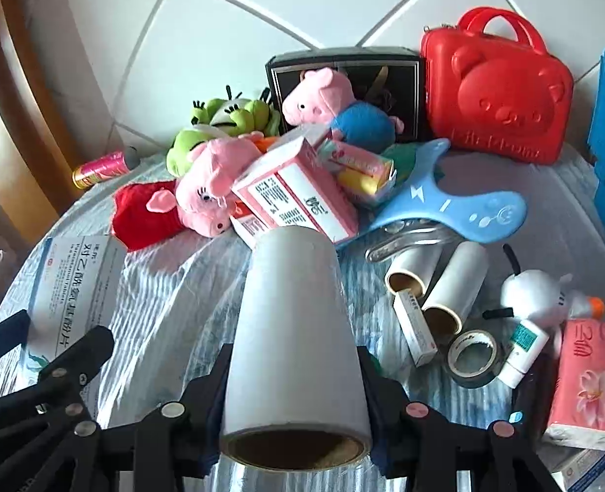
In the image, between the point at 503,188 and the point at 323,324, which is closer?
the point at 323,324

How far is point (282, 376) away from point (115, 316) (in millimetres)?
371

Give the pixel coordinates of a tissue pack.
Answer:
(592, 386)

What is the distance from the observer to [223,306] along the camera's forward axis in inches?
13.27

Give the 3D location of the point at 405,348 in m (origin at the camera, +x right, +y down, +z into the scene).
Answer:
(0.102, 0.098, 0.272)

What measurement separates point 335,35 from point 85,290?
63.2 centimetres

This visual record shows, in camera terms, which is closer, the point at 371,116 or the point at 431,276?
the point at 431,276

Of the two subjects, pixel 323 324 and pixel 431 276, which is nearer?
pixel 323 324

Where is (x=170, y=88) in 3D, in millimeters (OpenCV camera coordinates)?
(-307, -385, 606)

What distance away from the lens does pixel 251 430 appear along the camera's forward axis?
2.68 inches

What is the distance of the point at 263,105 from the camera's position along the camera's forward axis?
51.1cm

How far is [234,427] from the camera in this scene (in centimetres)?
7.0

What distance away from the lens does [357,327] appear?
298 millimetres

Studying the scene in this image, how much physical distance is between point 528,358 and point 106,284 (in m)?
0.323

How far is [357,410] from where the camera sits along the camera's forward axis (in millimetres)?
75

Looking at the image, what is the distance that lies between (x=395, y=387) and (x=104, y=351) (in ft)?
0.435

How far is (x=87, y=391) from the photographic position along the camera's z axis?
0.117 metres

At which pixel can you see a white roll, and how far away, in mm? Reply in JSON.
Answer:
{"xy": [295, 332], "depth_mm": 94}

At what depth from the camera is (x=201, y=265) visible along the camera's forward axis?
0.384 m
